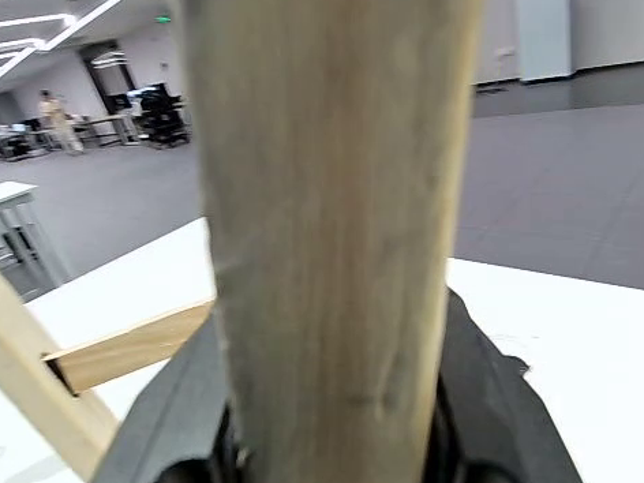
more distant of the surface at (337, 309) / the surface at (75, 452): the surface at (75, 452)
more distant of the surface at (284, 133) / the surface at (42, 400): the surface at (42, 400)
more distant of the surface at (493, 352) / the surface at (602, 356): the surface at (602, 356)
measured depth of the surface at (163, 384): 6.8 centimetres
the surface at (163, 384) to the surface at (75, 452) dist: 19.8 centimetres
